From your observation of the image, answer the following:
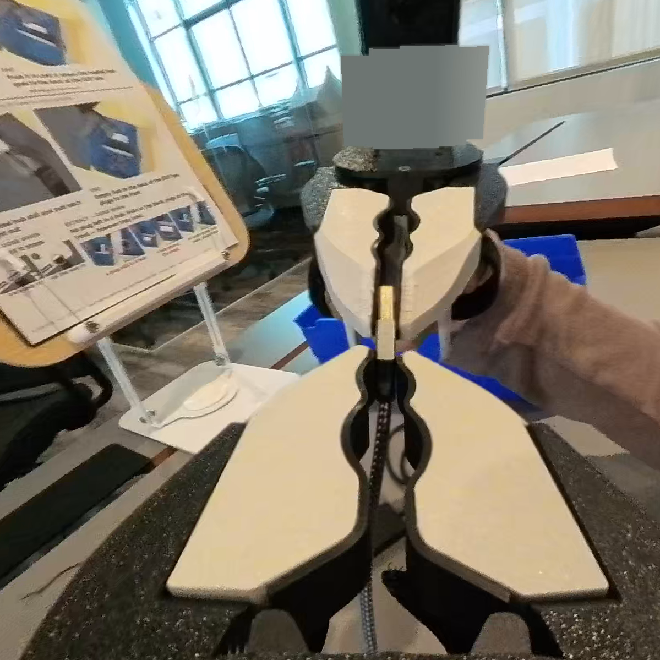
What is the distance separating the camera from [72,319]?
0.481 meters

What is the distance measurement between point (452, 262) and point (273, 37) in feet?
18.496

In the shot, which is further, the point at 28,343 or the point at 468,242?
the point at 28,343

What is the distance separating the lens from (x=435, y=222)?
6.79 inches

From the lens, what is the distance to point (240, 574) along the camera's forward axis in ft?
0.206

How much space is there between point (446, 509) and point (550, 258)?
54.1 centimetres

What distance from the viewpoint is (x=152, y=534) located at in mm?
71

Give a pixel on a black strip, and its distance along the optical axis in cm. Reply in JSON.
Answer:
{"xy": [4, 539], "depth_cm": 48.6}

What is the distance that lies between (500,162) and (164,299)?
40.94 inches

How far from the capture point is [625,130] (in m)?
1.174

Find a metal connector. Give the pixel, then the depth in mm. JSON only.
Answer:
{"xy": [385, 325], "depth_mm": 131}

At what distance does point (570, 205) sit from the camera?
0.748 m

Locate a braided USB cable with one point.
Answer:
(376, 476)

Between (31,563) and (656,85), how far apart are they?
4.265m

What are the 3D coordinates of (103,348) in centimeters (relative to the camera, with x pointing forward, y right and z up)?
(53.3, -24.2, -2.6)

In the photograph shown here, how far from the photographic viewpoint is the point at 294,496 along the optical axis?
7.6cm

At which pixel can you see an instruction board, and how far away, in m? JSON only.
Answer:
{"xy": [33, 116], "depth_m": 0.515}

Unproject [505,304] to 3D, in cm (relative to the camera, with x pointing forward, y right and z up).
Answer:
(26.4, 11.0, 1.5)

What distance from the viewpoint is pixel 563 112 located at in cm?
358.8
